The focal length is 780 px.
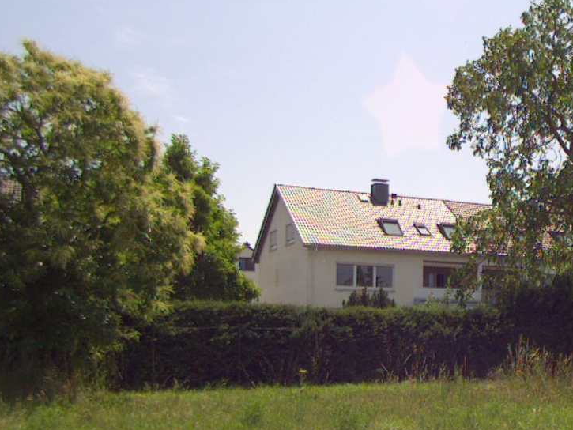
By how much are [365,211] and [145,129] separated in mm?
38778

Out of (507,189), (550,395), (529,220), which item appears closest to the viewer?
(550,395)

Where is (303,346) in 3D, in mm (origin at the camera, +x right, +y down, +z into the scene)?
(416, 2878, 17842)

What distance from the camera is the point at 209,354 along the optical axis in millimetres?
17209

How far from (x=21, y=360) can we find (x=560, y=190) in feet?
39.7

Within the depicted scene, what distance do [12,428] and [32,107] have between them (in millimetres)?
5357

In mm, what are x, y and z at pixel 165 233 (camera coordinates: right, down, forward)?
(-2010, 336, 14078)

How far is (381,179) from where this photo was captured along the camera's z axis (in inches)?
2171

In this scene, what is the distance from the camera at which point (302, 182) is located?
53.7 metres

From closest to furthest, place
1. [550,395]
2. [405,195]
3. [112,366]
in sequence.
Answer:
[550,395] → [112,366] → [405,195]

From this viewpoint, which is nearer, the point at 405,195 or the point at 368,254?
the point at 368,254

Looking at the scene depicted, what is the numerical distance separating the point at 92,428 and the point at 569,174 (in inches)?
465

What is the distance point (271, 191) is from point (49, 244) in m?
41.8

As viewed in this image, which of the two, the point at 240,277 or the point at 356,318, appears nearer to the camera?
the point at 356,318

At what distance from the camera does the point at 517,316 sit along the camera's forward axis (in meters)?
20.2

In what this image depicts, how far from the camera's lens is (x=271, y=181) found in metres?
53.6

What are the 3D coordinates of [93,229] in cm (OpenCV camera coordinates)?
(-329, 30, 1457)

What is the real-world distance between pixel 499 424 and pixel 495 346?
10866mm

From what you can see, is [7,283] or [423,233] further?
[423,233]

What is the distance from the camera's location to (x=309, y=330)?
18072 mm

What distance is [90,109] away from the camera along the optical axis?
13366 millimetres

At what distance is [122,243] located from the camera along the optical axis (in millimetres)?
13414

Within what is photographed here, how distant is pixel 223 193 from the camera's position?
983 inches
